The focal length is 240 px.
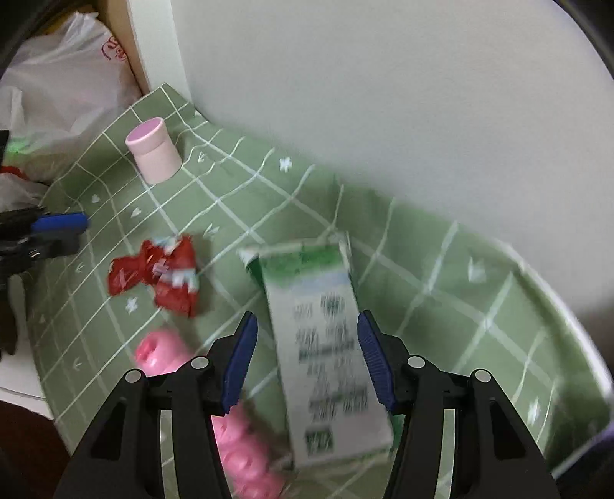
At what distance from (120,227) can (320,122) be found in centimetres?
22.1

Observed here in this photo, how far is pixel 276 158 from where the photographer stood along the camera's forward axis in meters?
0.214

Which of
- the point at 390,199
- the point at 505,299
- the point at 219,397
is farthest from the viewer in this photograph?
the point at 390,199

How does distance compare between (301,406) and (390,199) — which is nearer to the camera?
(301,406)

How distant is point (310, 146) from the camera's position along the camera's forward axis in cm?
18.9

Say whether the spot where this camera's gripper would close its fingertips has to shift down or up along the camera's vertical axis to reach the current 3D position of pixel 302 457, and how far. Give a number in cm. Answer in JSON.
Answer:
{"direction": "down", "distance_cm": 6.3}

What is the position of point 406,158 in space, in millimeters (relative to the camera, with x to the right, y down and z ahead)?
(65, -65, 135)

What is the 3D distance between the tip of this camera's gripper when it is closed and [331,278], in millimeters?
29

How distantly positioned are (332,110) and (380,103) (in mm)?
41

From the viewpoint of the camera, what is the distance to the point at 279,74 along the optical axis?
0.148 metres

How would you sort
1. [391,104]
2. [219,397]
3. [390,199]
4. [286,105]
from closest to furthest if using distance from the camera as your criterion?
1. [219,397]
2. [391,104]
3. [390,199]
4. [286,105]

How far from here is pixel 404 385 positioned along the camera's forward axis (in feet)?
0.211

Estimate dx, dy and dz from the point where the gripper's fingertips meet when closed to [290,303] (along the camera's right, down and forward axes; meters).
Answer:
(-0.010, -0.012, 0.001)

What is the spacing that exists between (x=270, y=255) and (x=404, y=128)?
4.52 inches

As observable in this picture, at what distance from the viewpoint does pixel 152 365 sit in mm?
111

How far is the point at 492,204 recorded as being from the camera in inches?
4.22

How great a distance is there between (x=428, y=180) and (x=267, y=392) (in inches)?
6.72

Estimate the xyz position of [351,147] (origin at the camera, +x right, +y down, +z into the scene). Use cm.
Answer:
(3.3, -8.2, 16.2)

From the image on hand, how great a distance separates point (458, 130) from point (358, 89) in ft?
0.219

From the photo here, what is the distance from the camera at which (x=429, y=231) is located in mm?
125

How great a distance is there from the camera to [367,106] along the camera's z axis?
0.126m

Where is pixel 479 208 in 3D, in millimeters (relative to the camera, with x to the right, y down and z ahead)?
(107, -31, 116)

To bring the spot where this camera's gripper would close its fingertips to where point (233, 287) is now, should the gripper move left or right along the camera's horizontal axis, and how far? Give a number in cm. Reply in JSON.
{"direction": "left", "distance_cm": 5.4}

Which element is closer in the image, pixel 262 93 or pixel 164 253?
pixel 164 253

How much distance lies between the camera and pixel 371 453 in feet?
0.289

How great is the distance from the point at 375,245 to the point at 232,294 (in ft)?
0.349

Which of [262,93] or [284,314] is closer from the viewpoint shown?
[284,314]
